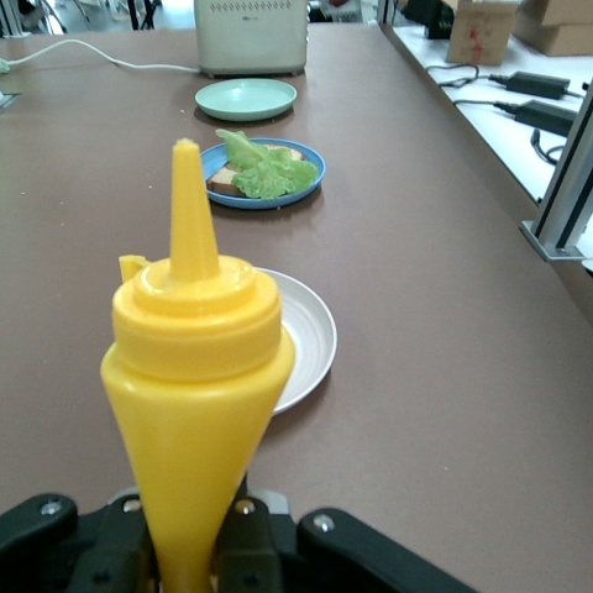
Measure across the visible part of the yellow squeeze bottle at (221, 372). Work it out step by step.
True size ≈ 3.9 cm
Edges: (106, 353), (285, 384)
Size in the image = √((285 - 106)² + (384 - 353)²) = 182 px
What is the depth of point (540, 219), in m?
0.559
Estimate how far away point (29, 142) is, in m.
0.857
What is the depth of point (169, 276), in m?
0.101
